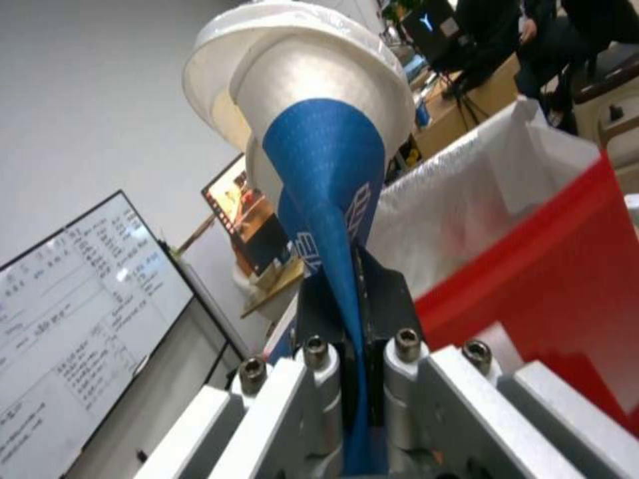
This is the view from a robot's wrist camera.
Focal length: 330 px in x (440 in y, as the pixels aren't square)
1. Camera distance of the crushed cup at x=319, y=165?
0.4 ft
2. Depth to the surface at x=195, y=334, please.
9.5 ft
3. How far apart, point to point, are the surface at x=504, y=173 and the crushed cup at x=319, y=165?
1.1 ft
